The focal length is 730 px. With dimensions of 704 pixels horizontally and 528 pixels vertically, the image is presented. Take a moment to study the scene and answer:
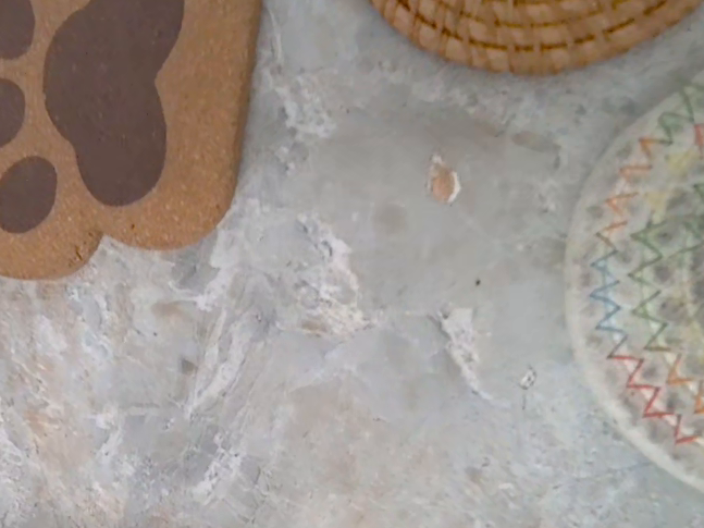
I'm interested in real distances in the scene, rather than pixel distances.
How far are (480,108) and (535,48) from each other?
18mm

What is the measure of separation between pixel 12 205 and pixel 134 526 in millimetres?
104

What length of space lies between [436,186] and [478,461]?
71mm

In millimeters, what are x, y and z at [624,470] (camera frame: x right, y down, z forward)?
(68, 52, 203)

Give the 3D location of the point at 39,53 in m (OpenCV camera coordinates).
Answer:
(-0.098, -0.060, 0.224)

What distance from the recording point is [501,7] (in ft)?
0.692

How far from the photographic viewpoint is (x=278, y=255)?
21.7cm

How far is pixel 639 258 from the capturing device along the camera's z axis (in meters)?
0.204

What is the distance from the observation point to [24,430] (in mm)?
223

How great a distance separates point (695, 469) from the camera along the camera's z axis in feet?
0.657

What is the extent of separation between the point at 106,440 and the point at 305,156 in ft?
0.334

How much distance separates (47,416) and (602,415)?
0.163 m

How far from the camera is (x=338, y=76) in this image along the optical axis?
0.719 feet

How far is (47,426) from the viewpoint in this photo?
22.2cm

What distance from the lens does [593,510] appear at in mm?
203

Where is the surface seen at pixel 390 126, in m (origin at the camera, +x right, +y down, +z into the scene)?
(0.008, -0.033, 0.216)

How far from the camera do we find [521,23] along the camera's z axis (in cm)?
21.0
